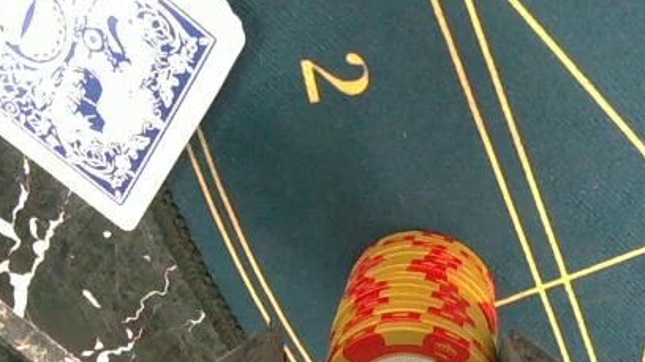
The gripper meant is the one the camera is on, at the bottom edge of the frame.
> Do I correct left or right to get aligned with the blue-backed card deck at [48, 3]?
left
